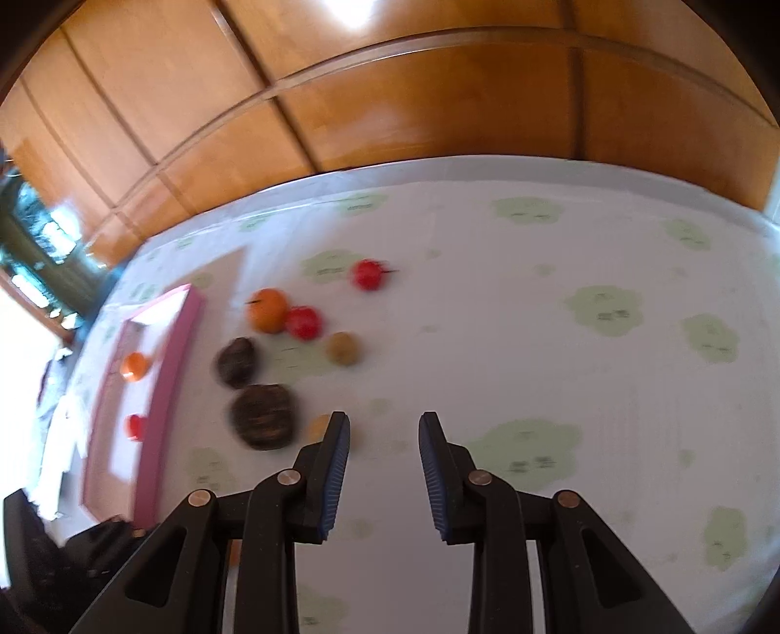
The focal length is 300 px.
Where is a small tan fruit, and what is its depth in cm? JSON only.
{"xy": [342, 348], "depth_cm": 20.1}
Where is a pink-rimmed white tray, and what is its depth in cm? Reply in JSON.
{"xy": [152, 335], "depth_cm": 32.7}
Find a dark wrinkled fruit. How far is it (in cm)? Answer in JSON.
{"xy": [261, 412], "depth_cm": 18.4}
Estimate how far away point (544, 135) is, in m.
0.258
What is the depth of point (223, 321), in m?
0.283
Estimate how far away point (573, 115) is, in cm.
21.8
